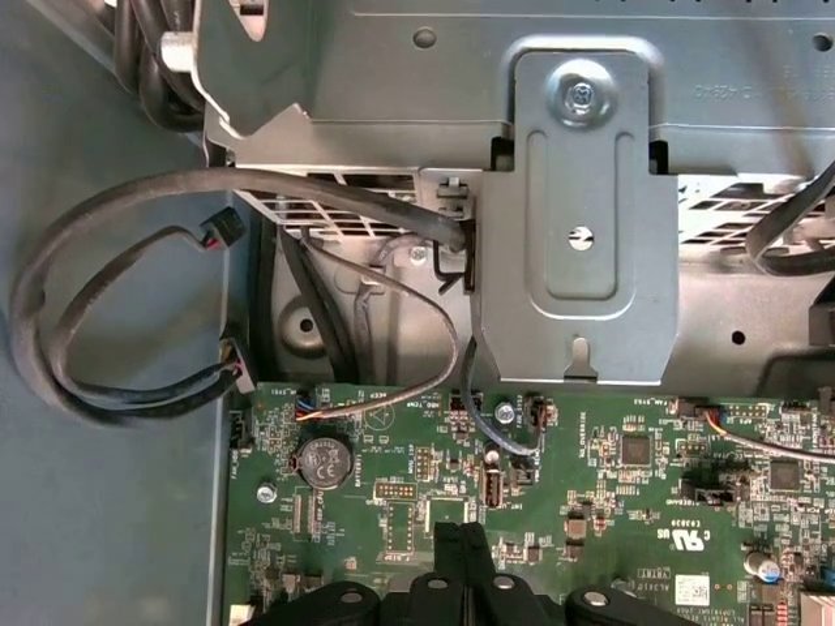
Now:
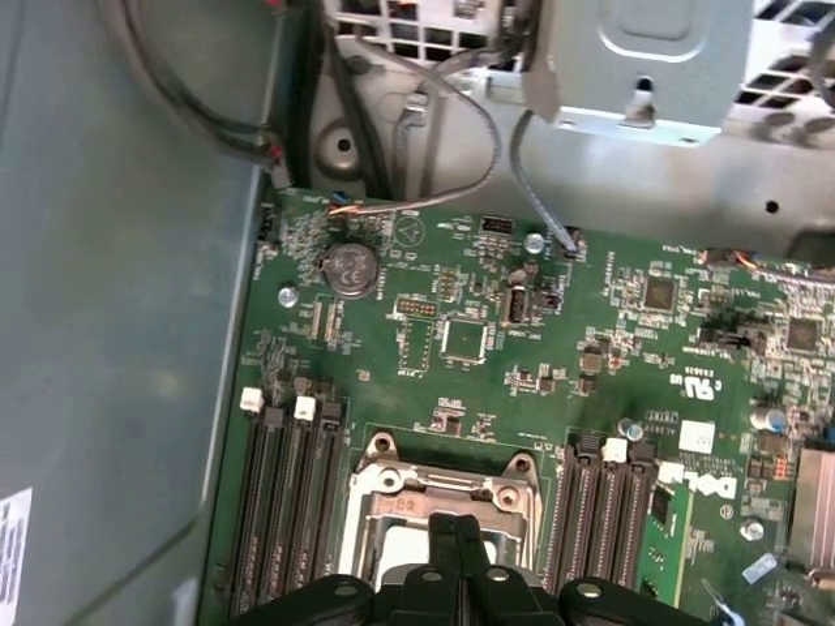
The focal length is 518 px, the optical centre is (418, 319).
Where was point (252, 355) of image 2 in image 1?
[238, 555]
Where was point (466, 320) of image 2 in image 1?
[446, 497]
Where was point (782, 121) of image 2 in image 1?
[736, 252]
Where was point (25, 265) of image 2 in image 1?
out of view
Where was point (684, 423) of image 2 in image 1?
[677, 577]
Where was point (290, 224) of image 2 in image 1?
[261, 420]
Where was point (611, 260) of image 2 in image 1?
[583, 420]
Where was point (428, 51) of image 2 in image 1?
[377, 233]
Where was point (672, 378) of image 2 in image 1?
[659, 533]
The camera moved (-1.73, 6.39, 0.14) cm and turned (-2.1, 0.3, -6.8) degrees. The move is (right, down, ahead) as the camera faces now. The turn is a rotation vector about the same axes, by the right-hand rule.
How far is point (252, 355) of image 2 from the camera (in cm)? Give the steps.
In image 1: (238, 555)
Lens distortion: small
Without the rotation = (238, 555) rotated by (2.1, -0.3, 6.8) degrees = (212, 510)
Parallax in y = 510 − 355 = 155 px
Pixels from centre = 510 − 319 = 191 px
Depth = (focal length × move down − pixels from centre × move ahead) ÷ parallax = (518 × 6.39 − 191 × 0.14) ÷ 155 = (3310.02 − 26.74) ÷ 155 = 3283.28 ÷ 155 = 21.2 cm
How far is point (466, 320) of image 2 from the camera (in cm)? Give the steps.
In image 1: (446, 497)
Lens distortion: small
Without the rotation = (446, 497) rotated by (2.1, -0.3, 6.8) degrees = (423, 478)
Parallax in y = 478 − 320 = 158 px
Pixels from centre = 478 − 319 = 159 px
Depth = (focal length × move down − pixels from centre × move ahead) ÷ parallax = (518 × 6.39 − 159 × 0.14) ÷ 158 = (3310.02 − 22.26) ÷ 158 = 3287.76 ÷ 158 = 20.8 cm
